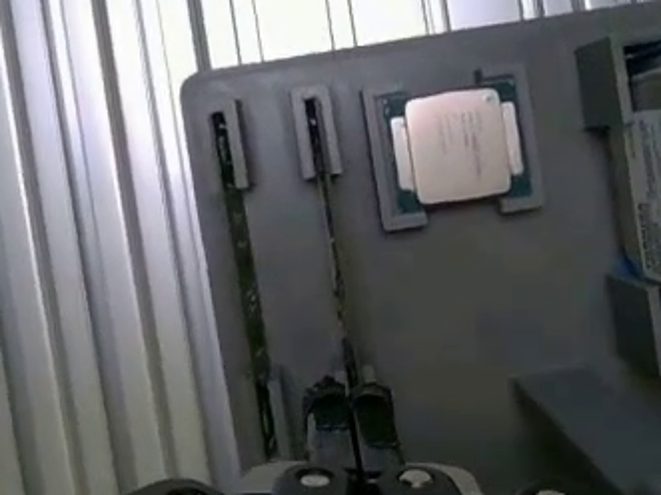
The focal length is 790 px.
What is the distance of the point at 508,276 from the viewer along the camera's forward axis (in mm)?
327

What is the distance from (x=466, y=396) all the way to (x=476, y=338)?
24mm

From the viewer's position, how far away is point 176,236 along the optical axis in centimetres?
32.8

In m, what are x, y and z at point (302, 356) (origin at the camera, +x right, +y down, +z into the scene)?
(-0.012, 0.044, 0.326)

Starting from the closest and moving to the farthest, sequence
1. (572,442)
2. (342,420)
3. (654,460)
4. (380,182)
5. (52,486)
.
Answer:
(342,420)
(654,460)
(572,442)
(380,182)
(52,486)

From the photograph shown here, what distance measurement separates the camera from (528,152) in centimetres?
31.2

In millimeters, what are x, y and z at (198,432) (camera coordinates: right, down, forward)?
(-56, 78, 337)

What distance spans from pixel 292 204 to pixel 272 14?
0.079m

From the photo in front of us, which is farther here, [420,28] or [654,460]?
[420,28]

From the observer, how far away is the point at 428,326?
328 mm

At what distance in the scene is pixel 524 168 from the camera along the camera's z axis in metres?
0.312

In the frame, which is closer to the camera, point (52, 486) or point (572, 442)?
point (572, 442)

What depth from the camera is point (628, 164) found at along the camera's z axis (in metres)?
0.300

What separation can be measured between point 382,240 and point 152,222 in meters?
0.096

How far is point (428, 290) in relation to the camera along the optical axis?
32.6 centimetres

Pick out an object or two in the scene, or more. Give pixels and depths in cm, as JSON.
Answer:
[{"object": "CPU", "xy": [456, 148], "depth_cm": 30.7}, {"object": "grey holder tray", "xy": [484, 334], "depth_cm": 32.9}]

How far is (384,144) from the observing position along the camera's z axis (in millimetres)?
311

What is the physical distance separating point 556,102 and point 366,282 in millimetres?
106
